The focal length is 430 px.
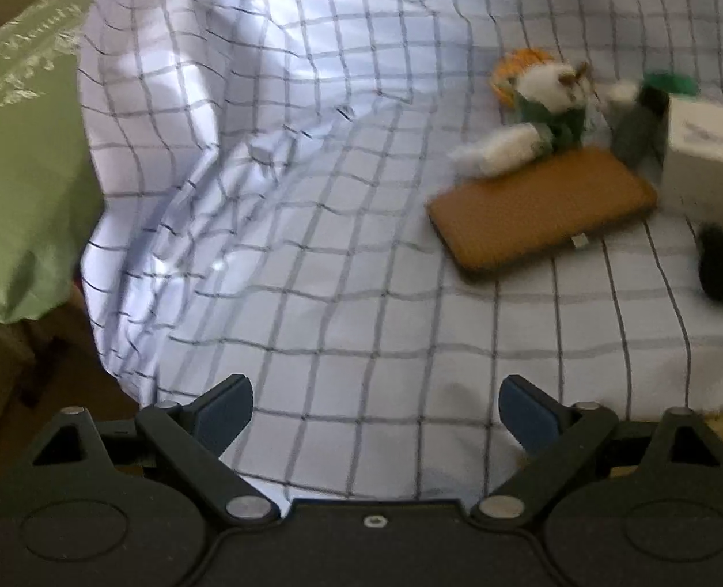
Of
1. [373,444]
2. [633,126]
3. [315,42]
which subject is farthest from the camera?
[315,42]

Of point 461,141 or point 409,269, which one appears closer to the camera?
point 409,269

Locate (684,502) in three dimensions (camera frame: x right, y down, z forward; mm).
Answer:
(51, 34, 48)

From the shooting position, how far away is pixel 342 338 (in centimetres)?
24.9

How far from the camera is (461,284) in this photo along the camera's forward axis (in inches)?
9.66

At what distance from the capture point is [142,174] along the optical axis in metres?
0.268

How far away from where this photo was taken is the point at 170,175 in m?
0.296

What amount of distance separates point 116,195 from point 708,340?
35.9 centimetres

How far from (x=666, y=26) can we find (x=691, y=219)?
272 mm

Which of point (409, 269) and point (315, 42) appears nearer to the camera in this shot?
point (409, 269)

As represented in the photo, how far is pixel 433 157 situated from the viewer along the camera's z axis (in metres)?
0.347

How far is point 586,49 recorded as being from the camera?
364 mm

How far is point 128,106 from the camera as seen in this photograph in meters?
0.283

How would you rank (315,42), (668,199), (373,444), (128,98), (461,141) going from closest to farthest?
(373,444) → (668,199) → (128,98) → (461,141) → (315,42)

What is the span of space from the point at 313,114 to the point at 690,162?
35.5 centimetres

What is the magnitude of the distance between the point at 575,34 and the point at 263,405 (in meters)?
0.461

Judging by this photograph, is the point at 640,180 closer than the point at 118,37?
Yes

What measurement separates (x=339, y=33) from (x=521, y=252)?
31.4 cm

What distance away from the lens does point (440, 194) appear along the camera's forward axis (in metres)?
0.281

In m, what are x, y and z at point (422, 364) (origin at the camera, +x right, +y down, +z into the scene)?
(0.031, 0.037, 0.219)

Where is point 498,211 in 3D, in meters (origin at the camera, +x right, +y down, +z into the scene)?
(0.085, -0.051, 0.256)

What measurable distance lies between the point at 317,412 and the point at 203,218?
18.9 cm

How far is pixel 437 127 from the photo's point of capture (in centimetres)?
37.7
